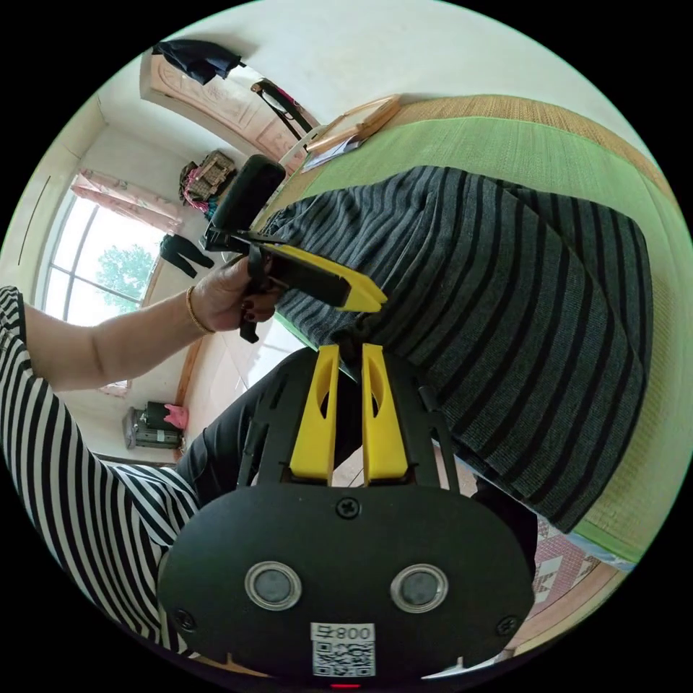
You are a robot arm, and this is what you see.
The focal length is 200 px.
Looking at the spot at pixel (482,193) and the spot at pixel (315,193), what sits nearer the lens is the spot at pixel (482,193).
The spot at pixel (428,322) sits 8 inches from the camera.
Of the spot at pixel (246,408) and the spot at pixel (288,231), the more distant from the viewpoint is the spot at pixel (288,231).
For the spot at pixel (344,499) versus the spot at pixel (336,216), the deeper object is the spot at pixel (336,216).
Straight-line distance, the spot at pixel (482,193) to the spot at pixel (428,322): 9 inches.
